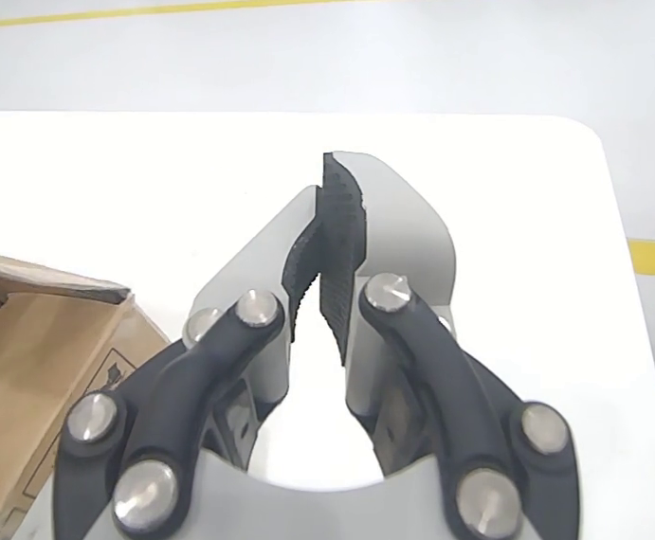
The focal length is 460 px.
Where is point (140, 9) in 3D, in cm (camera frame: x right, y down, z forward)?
(-107.7, -144.7, 233.2)

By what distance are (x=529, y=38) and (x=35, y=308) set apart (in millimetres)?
1913

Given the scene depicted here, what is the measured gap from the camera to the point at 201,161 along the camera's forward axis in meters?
0.553

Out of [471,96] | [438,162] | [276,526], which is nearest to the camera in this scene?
[276,526]

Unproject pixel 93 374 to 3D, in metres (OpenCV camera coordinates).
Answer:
(-0.121, 0.053, 0.240)

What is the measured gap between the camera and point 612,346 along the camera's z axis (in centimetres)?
35.6

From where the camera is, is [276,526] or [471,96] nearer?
[276,526]

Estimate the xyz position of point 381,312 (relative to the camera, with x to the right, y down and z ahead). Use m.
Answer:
(0.009, 0.007, 0.084)

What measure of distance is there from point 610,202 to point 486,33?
1603mm

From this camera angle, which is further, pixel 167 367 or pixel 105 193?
pixel 105 193

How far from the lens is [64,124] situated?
649 mm

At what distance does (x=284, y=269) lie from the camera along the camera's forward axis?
0.099 m

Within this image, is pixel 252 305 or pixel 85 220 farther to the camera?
pixel 85 220

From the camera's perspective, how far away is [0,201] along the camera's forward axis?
56.6cm

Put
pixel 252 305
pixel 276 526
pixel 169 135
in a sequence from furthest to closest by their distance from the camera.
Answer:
pixel 169 135 → pixel 252 305 → pixel 276 526

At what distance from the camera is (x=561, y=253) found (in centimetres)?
40.5

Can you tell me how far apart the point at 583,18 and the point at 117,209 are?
1974 mm

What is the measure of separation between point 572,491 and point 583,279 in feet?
1.206

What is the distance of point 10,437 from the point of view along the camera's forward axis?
0.741 ft

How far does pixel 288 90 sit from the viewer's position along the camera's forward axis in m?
1.674

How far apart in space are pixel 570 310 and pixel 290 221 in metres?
0.340

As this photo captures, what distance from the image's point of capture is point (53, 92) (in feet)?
6.407

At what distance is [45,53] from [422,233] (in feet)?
9.336
